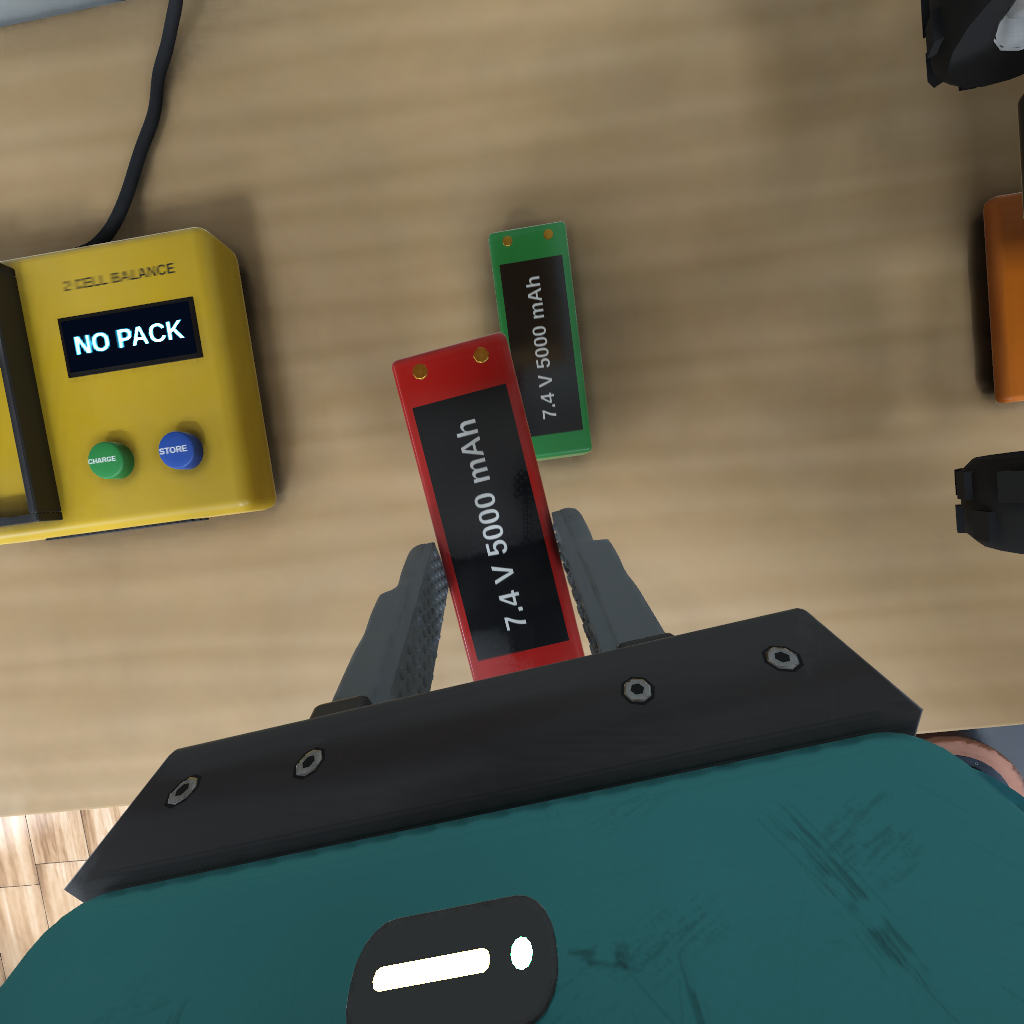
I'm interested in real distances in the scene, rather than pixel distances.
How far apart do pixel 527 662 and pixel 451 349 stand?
0.124m

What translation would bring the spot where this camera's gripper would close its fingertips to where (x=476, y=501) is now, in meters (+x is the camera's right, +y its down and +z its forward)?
(-0.008, -0.018, -0.006)

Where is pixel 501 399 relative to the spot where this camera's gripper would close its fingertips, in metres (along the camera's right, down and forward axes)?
(0.001, -0.057, -0.008)

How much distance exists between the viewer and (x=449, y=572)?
14.8cm

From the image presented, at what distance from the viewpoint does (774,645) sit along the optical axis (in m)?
0.056

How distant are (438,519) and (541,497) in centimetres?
4.1

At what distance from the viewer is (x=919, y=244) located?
234 millimetres

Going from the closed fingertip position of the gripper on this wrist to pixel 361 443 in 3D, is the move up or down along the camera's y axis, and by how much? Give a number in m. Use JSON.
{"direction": "up", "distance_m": 0.061}

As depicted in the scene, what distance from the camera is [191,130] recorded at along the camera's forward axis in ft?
0.822

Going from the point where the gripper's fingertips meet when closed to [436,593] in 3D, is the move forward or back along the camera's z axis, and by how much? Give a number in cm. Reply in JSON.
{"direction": "back", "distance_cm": 1.9}

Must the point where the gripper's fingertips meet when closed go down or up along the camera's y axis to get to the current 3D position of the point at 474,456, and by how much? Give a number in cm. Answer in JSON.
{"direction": "up", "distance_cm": 3.6}

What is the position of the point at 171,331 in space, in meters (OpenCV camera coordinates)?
(-0.199, -0.106, 0.222)

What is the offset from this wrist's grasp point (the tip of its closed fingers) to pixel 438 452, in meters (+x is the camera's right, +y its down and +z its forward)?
(-0.023, -0.037, -0.006)

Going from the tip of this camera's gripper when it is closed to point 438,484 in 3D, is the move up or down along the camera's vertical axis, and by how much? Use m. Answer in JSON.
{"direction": "up", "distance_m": 0.025}

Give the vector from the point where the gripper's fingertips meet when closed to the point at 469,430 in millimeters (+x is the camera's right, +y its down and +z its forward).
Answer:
(-11, -45, -7)

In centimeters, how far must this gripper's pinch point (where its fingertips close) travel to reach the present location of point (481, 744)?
10.0

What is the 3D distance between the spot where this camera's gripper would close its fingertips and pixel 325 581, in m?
0.171

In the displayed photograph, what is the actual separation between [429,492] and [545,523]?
46mm

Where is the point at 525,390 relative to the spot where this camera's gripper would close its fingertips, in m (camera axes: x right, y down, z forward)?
(0.013, -0.087, 0.075)

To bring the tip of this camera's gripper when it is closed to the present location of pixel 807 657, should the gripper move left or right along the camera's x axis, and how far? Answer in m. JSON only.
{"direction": "right", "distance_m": 0.046}
